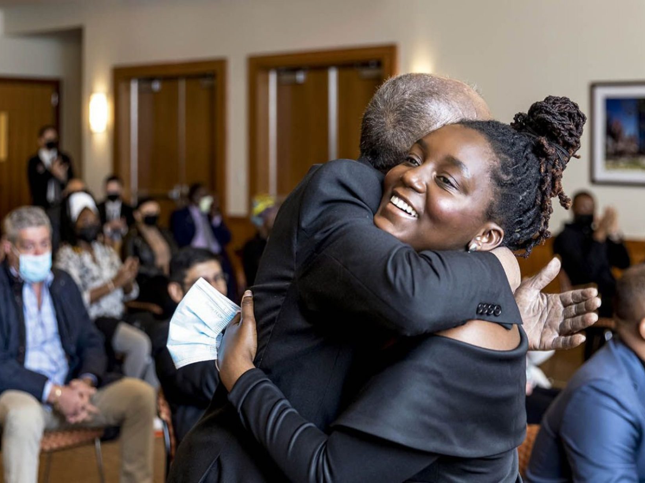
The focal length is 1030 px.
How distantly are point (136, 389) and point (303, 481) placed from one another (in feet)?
10.9

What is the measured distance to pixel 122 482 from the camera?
15.1ft

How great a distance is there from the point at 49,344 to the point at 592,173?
5824 mm

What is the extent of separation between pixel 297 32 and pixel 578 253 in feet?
15.9

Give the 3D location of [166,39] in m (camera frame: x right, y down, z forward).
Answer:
(-1.93, -2.50, 12.67)

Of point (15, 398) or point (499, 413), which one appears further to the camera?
point (15, 398)

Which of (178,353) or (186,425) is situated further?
(186,425)

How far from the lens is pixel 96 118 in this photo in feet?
44.7

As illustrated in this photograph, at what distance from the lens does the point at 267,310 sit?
160cm

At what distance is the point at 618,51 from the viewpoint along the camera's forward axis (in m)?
8.81

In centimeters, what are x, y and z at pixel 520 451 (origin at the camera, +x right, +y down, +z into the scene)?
(64, 69, 334)

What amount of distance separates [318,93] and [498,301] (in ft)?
32.9

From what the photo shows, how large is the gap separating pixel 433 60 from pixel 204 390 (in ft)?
22.8

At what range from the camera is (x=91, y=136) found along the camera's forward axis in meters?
13.8

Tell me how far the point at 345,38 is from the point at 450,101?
30.7ft

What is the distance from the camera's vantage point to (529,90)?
9290 mm

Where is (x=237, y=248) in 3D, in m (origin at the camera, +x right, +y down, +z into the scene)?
(-0.91, 0.07, 11.05)

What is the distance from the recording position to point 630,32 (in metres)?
8.72

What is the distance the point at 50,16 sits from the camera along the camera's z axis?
14.2 meters

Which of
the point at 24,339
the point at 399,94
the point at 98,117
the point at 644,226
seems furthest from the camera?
the point at 98,117

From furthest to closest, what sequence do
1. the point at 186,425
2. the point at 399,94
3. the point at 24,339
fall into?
the point at 24,339, the point at 186,425, the point at 399,94

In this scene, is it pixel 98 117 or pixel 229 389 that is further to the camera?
pixel 98 117

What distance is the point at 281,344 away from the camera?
5.14 ft
